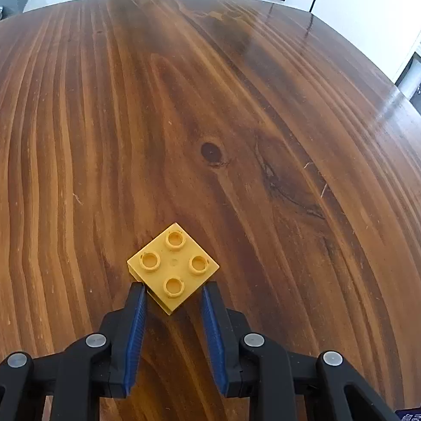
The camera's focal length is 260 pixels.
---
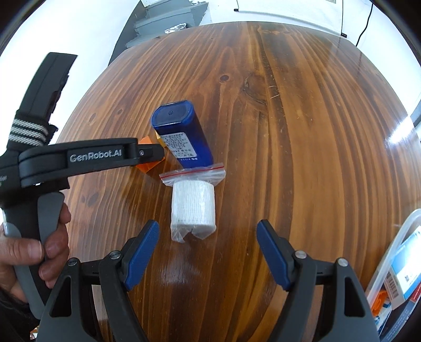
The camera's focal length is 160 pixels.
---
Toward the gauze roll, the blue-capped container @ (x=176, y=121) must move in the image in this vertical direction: down.
